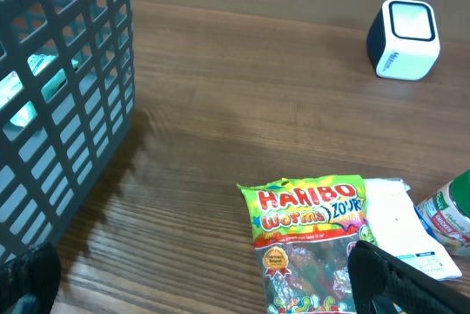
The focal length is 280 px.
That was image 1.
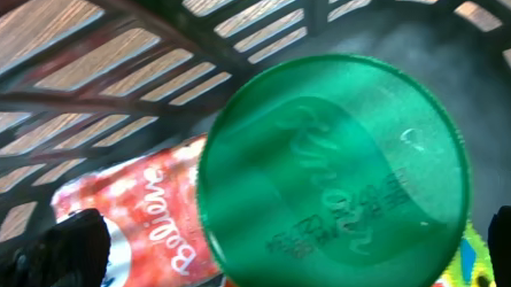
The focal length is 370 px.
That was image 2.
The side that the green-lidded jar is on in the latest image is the right.
